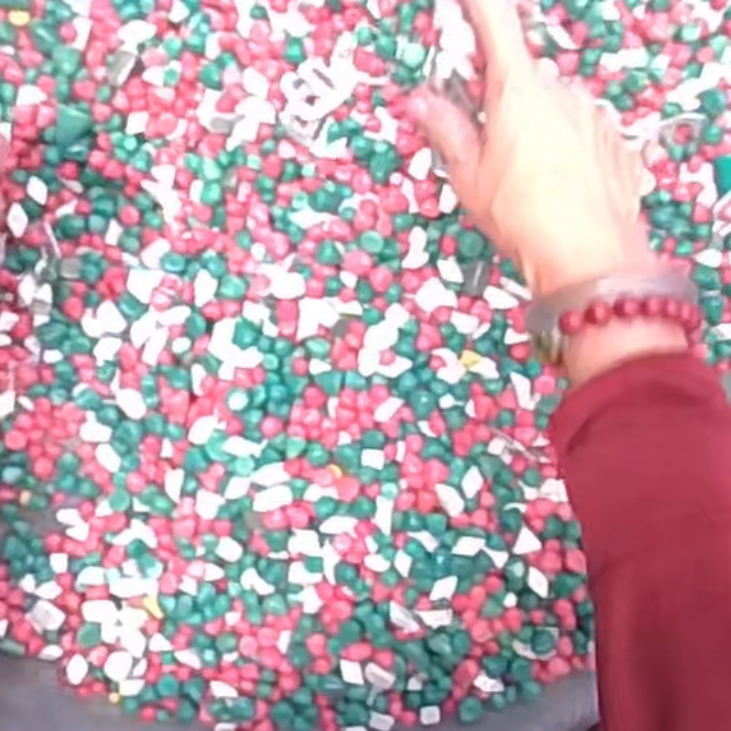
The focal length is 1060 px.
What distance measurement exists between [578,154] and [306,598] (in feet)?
0.80

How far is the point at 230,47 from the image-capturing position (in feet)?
1.62

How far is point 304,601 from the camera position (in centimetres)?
50.6

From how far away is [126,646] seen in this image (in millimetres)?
505

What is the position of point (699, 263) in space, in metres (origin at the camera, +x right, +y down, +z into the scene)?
(0.162, -0.049, 0.511)

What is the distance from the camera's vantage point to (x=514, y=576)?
0.50m

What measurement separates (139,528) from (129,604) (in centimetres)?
3.7

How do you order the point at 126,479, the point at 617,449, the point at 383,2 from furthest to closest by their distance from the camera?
the point at 126,479, the point at 383,2, the point at 617,449

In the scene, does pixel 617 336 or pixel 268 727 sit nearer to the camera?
pixel 617 336

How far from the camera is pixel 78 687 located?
0.51 m

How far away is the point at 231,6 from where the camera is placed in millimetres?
498

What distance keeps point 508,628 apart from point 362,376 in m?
0.14

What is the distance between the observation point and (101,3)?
1.637 feet

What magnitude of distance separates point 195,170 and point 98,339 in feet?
0.30

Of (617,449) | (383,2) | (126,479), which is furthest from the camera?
(126,479)

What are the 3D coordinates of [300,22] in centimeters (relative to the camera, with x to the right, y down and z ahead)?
(-2.9, -15.4, 48.3)

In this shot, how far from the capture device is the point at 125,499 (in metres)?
0.51

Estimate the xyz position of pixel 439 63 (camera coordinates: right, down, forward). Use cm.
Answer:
(3.2, -12.9, 45.9)

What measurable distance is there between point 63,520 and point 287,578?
0.11 metres

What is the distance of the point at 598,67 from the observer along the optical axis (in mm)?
469

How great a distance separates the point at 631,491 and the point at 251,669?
0.25 m

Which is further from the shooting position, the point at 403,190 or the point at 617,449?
the point at 403,190
